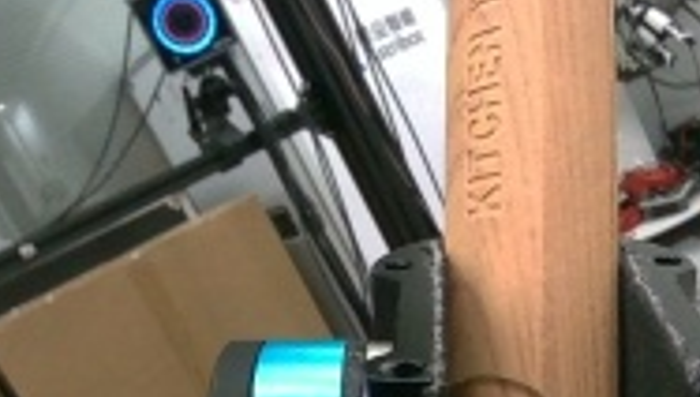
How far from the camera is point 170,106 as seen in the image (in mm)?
2676

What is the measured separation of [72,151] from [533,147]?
275.1cm

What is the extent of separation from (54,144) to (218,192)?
27.13 inches

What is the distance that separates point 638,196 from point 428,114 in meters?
0.89

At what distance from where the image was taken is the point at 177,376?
203.0 cm

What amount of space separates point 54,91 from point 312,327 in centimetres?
116.5

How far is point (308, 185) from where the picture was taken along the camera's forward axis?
1.52 m

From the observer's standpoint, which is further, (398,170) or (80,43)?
(80,43)

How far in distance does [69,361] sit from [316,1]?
1.03m

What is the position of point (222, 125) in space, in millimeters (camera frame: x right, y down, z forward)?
(-211, -120, 1438)

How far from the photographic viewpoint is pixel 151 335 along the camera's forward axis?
202.1 cm

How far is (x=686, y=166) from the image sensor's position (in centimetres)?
296.5

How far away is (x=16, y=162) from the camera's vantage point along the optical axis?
262.5 cm

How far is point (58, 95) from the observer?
2.70 metres

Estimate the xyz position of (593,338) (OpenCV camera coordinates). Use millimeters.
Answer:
(29, 17, 94)

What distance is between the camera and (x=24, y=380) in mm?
1887

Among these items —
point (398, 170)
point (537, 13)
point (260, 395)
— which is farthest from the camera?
point (398, 170)

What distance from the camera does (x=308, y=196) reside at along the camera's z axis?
4.973ft

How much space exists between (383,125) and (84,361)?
96.1 cm

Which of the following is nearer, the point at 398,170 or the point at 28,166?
the point at 398,170

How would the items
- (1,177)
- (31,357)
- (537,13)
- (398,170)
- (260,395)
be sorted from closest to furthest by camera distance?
(260,395), (537,13), (398,170), (31,357), (1,177)

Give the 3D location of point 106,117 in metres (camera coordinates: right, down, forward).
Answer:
(-0.774, -0.250, 2.762)

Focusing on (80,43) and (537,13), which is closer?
(537,13)
